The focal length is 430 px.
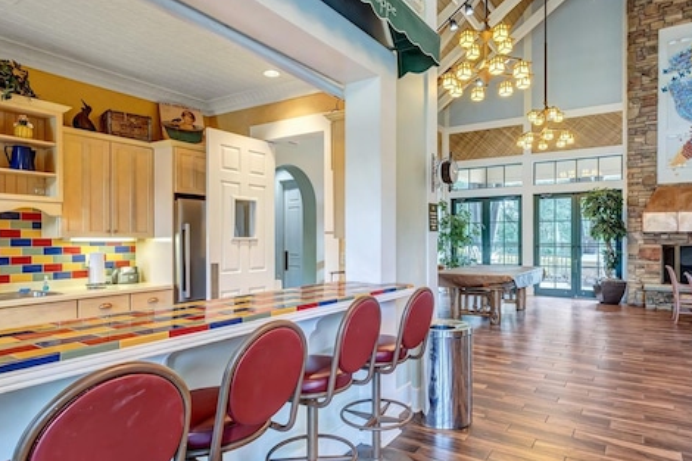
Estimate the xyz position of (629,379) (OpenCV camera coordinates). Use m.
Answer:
(2.58, 1.35, 3.68)

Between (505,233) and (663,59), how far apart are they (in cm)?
433

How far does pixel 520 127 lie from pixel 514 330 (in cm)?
521

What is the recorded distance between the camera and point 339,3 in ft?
7.52

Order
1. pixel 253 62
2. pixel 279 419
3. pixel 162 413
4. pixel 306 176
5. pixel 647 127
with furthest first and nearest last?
pixel 647 127, pixel 306 176, pixel 253 62, pixel 279 419, pixel 162 413

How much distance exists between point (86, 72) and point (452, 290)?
518 cm

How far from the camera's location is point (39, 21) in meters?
3.34

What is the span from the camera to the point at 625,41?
7.96m

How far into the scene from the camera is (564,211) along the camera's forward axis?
8664 millimetres

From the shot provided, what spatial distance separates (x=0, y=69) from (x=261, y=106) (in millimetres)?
2071

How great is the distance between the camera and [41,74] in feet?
12.9

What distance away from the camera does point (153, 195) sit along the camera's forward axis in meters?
4.53

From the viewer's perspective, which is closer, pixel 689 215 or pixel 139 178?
pixel 139 178

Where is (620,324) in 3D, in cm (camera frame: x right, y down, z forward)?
(404, 138, 597)

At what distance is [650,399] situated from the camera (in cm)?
320

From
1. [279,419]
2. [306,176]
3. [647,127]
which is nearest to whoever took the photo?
[279,419]

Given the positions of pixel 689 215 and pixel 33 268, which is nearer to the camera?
pixel 33 268

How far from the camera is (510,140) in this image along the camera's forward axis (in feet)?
30.4

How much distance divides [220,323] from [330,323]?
38.1 inches

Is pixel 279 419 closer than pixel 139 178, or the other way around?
pixel 279 419

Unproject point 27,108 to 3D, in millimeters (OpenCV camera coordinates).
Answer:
(-2467, -949, 3635)

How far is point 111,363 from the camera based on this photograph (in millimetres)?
1289

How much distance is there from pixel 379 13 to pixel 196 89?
2992 millimetres
